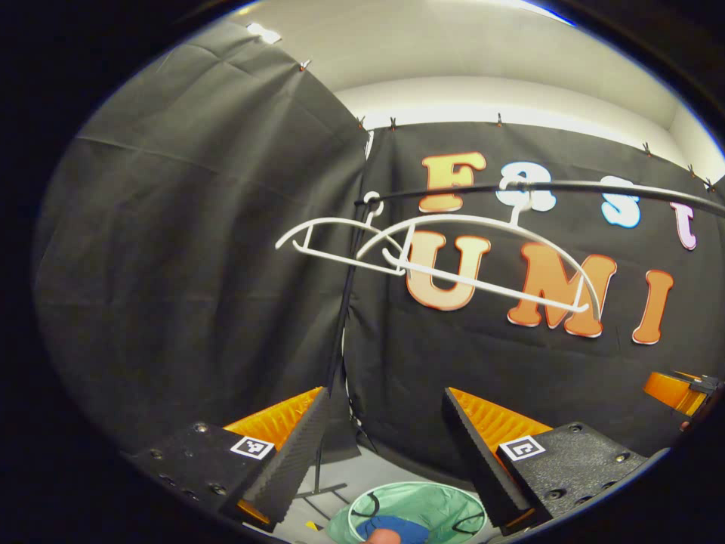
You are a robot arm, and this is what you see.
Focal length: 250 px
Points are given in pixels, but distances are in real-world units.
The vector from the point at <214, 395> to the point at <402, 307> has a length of 75.5 cm.
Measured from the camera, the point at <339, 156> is 90.9 cm away.
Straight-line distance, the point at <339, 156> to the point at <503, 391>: 121.8 cm.
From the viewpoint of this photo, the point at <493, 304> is 70.7 cm away.
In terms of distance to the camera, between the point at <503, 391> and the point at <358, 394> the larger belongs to the point at <358, 394>.
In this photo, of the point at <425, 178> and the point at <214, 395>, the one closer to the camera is the point at <214, 395>.
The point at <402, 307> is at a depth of 90.8 cm.
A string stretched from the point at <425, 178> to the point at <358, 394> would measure 112.0 cm.
